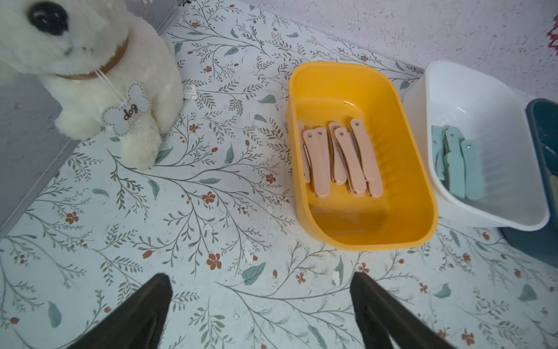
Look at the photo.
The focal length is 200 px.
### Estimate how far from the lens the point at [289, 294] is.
I'd estimate 23.6 centimeters.

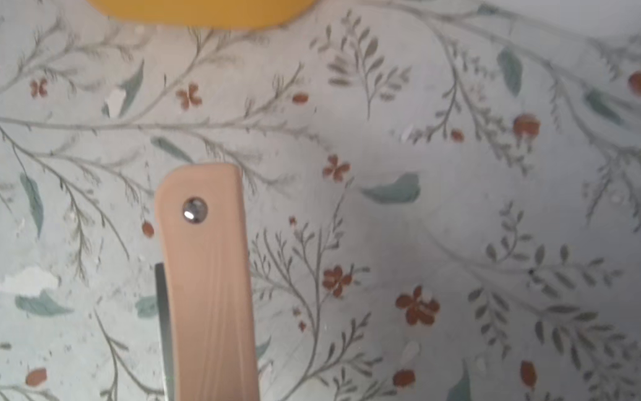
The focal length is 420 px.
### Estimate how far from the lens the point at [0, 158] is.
I'd estimate 19.5 centimeters.

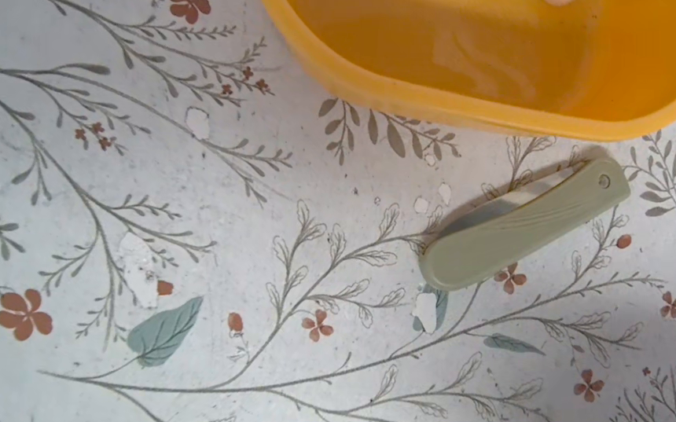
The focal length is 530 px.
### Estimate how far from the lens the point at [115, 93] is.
I'd estimate 21.9 centimeters.

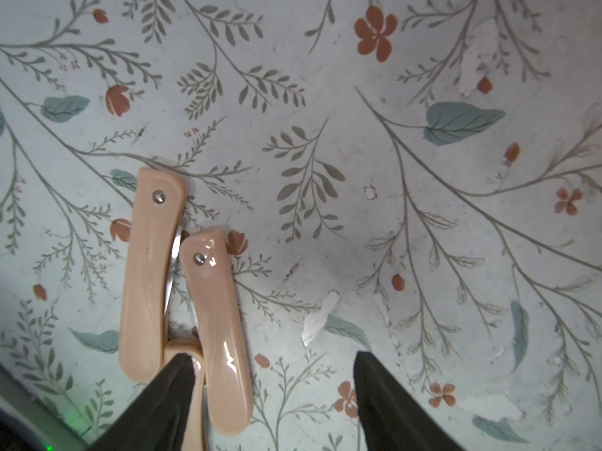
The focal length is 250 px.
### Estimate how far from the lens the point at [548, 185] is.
I'd estimate 12.2 centimeters.

